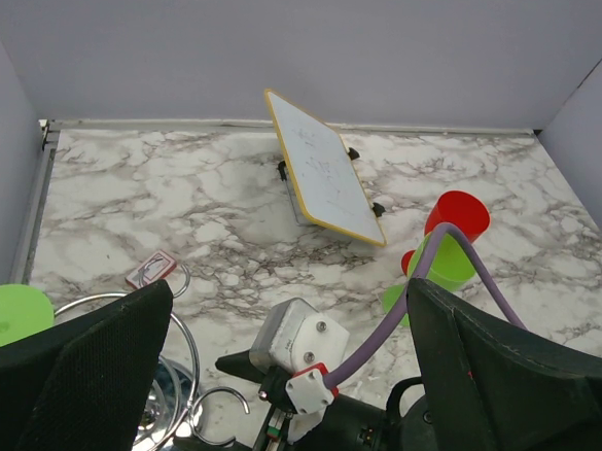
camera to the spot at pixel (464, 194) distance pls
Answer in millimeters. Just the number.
620

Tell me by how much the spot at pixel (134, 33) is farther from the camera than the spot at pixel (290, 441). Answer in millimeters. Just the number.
447

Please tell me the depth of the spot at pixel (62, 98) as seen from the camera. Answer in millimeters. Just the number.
759

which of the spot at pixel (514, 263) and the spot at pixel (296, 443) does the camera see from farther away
spot at pixel (514, 263)

